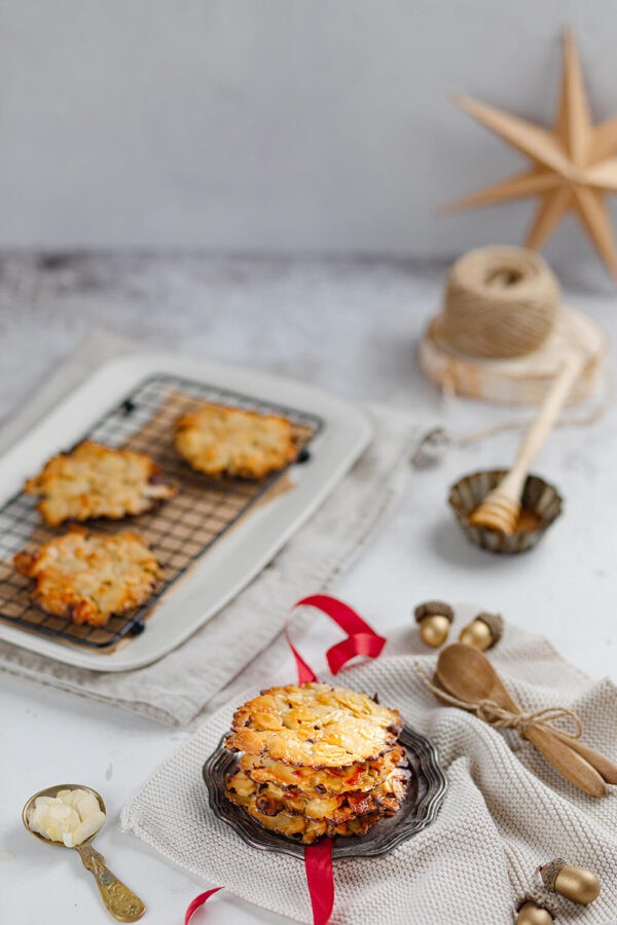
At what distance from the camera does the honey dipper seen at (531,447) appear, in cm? about 105.5cm
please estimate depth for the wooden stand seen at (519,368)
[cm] about 116.4cm
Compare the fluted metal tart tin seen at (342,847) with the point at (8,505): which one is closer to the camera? the fluted metal tart tin seen at (342,847)
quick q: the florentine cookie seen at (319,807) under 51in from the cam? yes
